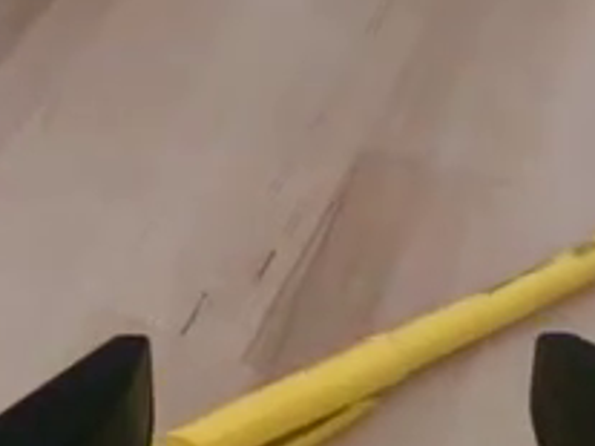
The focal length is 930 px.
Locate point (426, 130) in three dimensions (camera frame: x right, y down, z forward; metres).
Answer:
(0.036, -0.026, 0.261)

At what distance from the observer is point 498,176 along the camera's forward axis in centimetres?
25.1

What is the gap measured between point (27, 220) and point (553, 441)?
17.4cm

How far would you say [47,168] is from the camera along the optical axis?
254 mm

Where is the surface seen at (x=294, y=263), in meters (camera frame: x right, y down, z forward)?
(-0.001, 0.010, 0.235)

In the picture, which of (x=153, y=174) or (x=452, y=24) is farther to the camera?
(x=452, y=24)

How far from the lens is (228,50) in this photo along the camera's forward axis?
11.02 inches

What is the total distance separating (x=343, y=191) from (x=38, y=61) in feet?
0.34

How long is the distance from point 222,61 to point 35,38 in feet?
0.19

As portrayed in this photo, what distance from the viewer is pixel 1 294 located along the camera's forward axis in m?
0.23

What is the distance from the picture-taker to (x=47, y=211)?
9.64 inches

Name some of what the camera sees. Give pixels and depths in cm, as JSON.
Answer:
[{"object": "yellow marker", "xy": [492, 306], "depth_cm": 22.1}]

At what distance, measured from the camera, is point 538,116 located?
264mm

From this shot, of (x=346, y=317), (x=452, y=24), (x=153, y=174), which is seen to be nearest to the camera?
(x=346, y=317)

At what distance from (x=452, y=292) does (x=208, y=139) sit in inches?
3.15

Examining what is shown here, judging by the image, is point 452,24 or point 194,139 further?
point 452,24

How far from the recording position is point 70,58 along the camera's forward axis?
27.8cm

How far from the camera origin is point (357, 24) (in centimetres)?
28.6
